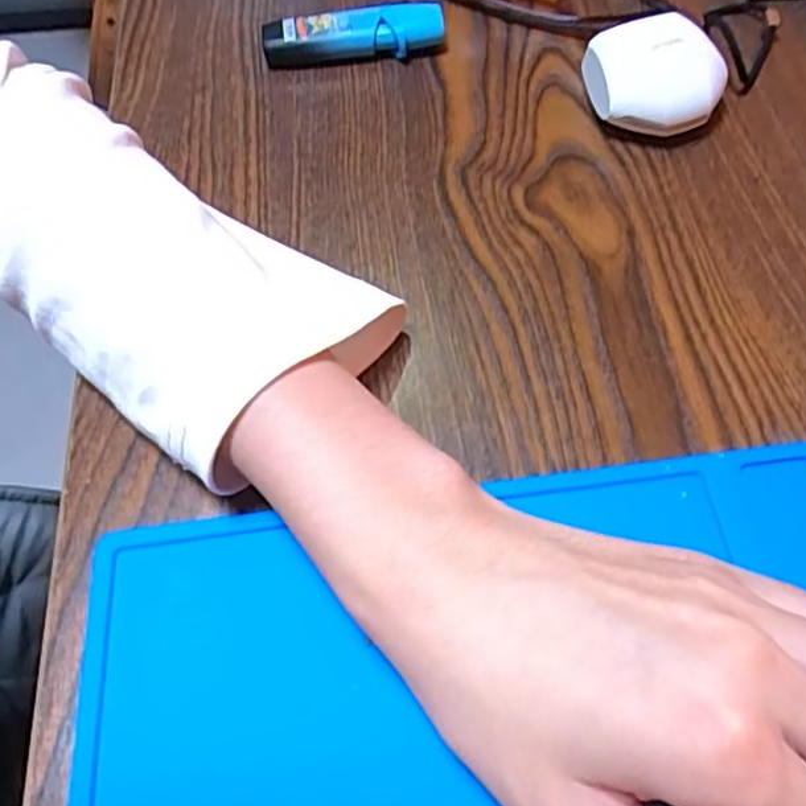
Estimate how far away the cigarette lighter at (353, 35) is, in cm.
34.9
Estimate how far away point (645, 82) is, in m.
0.305
